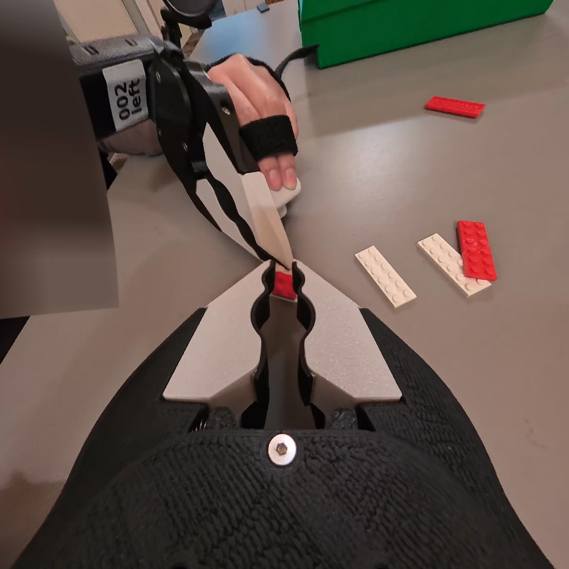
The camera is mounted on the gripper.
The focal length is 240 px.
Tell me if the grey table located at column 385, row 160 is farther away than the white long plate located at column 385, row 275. Yes.
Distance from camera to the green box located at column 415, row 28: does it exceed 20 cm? Yes.
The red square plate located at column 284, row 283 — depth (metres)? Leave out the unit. 0.173
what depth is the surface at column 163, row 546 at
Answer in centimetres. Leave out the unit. 3.9
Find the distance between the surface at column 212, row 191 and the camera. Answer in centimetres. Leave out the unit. 17.3
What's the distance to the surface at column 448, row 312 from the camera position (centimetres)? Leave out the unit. 14.9
